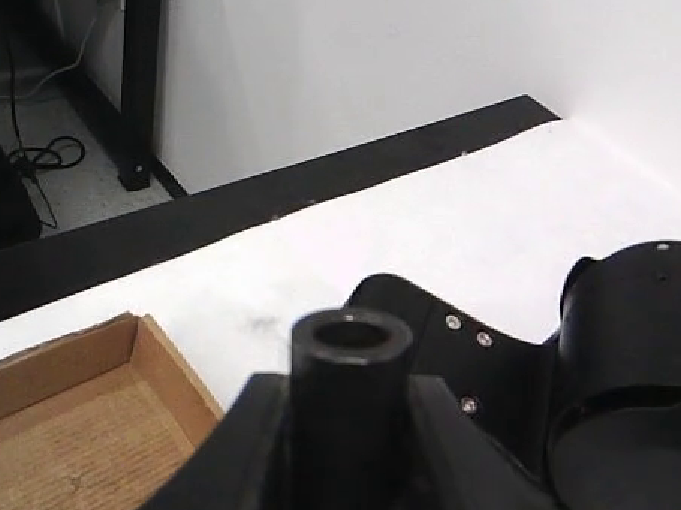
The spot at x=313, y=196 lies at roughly 24.4 inches from the camera.
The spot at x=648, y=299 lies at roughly 7.8 inches from the camera.
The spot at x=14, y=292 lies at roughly 19.2 inches from the camera.
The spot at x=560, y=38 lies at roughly 30.7 inches from the camera.
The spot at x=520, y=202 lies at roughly 26.5 inches from the camera.
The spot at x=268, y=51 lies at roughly 47.9 inches from the camera.
